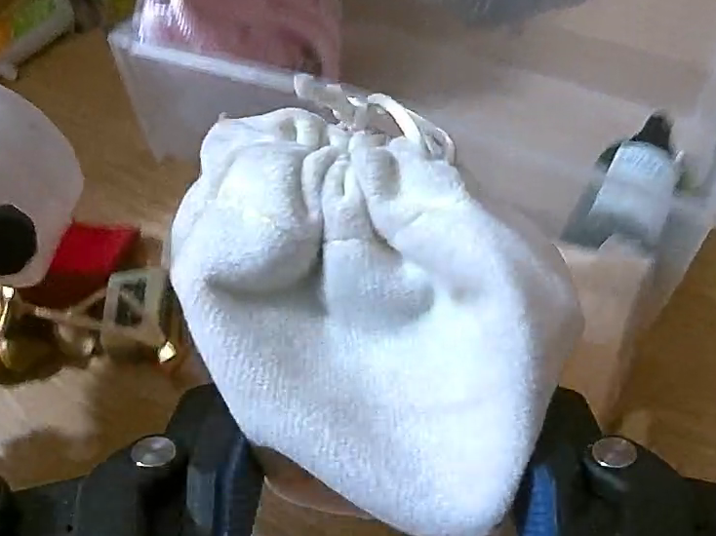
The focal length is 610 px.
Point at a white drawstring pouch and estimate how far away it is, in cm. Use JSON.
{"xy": [378, 313], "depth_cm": 8.3}
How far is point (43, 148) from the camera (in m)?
0.146
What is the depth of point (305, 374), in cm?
8.2
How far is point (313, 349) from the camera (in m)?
0.084
